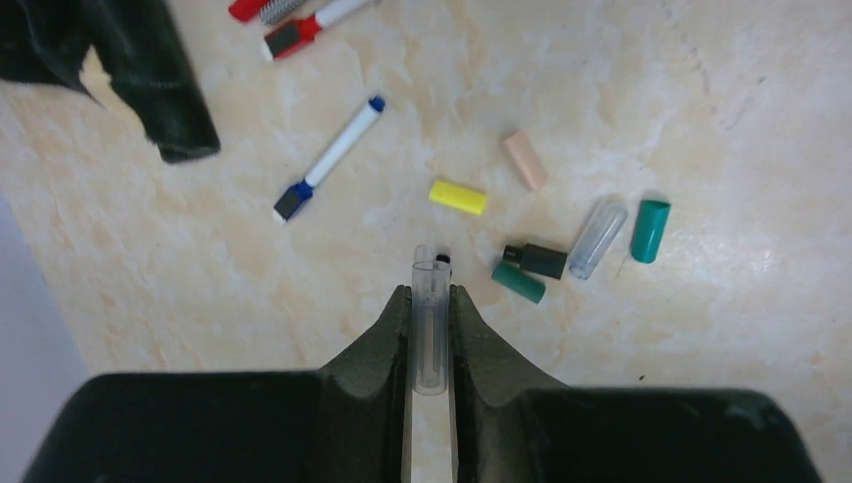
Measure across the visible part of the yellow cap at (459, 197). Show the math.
Physical size ≈ 3.0 cm
Opposite edges: (432, 189), (485, 205)
Size in the image = sqrt((485 - 432)^2 + (205 - 189)^2) = 55 px
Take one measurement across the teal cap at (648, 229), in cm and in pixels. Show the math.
Physical size ≈ 3.1 cm
Opposite edges: (641, 262), (656, 200)
Size in the image = sqrt((656 - 641)^2 + (262 - 200)^2) = 64 px
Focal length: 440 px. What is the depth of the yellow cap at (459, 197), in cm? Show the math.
Distance from the camera = focal length * physical size / size in the image = 440 * 3.0 / 55 = 24.0 cm
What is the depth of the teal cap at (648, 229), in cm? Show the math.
Distance from the camera = focal length * physical size / size in the image = 440 * 3.1 / 64 = 21.3 cm
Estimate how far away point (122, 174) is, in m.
0.336
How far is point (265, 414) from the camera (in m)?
0.032
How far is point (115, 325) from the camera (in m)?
0.428
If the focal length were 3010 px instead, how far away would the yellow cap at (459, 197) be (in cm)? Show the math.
Distance from the camera = focal length * physical size / size in the image = 3010 * 3.0 / 55 = 164.2 cm
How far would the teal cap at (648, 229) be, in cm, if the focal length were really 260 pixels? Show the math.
Distance from the camera = focal length * physical size / size in the image = 260 * 3.1 / 64 = 12.6 cm
